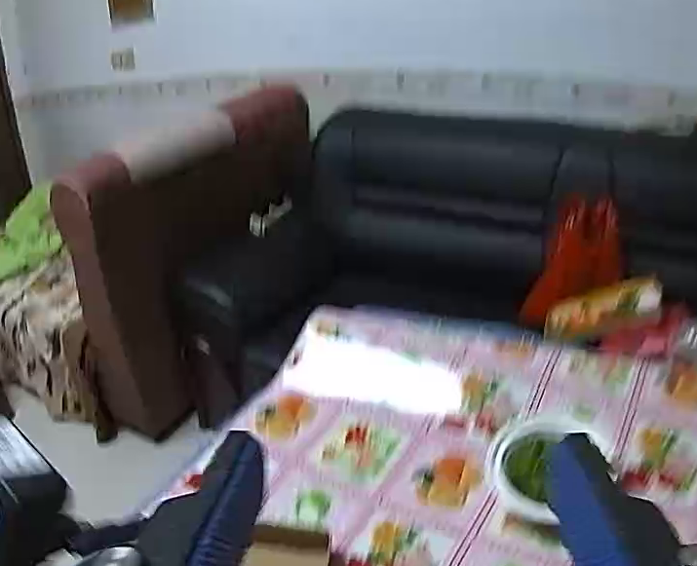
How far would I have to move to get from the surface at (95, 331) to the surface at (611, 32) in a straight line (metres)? 1.78 metres.
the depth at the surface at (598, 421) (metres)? 0.70 metres.
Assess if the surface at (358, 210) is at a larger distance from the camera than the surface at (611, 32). Yes.
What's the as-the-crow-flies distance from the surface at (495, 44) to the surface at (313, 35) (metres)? 0.67 metres.
